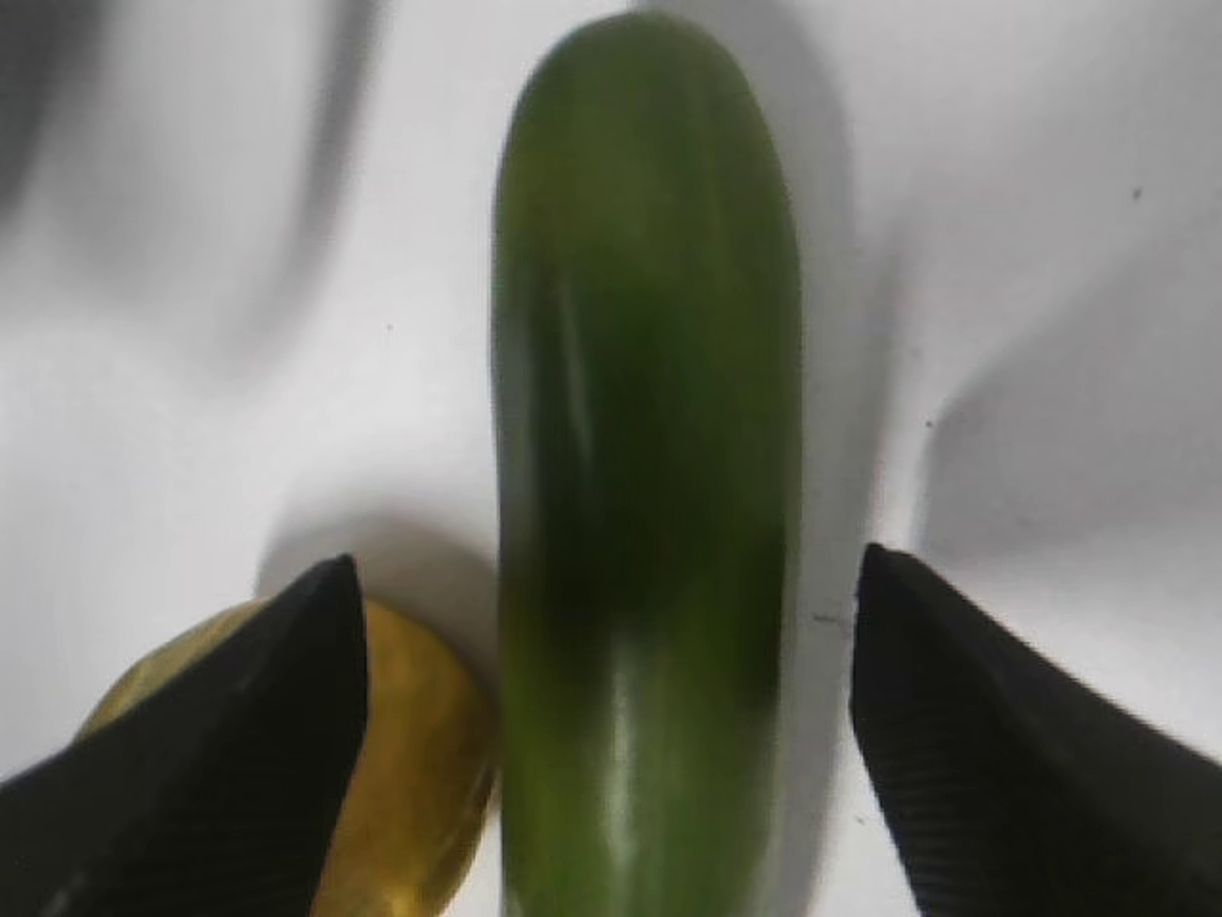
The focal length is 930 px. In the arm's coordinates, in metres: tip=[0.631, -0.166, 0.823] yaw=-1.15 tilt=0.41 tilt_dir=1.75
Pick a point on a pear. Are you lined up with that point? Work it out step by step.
Pear: at (411, 767)
Where the gripper would land: (606, 620)
Offset right in the image ≈ -0.032 m
Offset up in the image ≈ -0.033 m
Image right, in the arm's axes = (cos(yaw), sin(yaw)) = (cos(-1.15), sin(-1.15)) = (0.408, -0.913)
Image up, in the arm's axes = (-sin(yaw), cos(yaw)) = (0.913, 0.408)
Move = offset right × image right + offset up × image up = -0.032 × (0.408, -0.913) + (-0.033) × (0.913, 0.408) = (-0.043, 0.016) m
Goal = tip + move = (0.631, -0.166) + (-0.043, 0.016) = (0.588, -0.150) m
Length of the move = √((-0.043)² + 0.016²) = 0.046 m
Lined up (within 0.02 m)? 0.046 ≥ 0.02, so no
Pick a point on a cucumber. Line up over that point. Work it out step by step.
Cucumber: at (650, 440)
Where the gripper would land: (606, 620)
Offset right in the image ≈ 0.006 m
Offset up in the image ≈ 0.027 m
Image right, in the arm's axes = (cos(yaw), sin(yaw)) = (cos(-1.15), sin(-1.15)) = (0.408, -0.913)
Image up, in the arm's axes = (-sin(yaw), cos(yaw)) = (0.913, 0.408)
Move = offset right × image right + offset up × image up = 0.006 × (0.408, -0.913) + 0.027 × (0.913, 0.408) = (0.027, 0.006) m
Goal = tip + move = (0.631, -0.166) + (0.027, 0.006) = (0.658, -0.160) m
Length of the move = √(0.027² + 0.006²) = 0.028 m
Lined up already (within 0.02 m)? 0.028 ≥ 0.02, so no
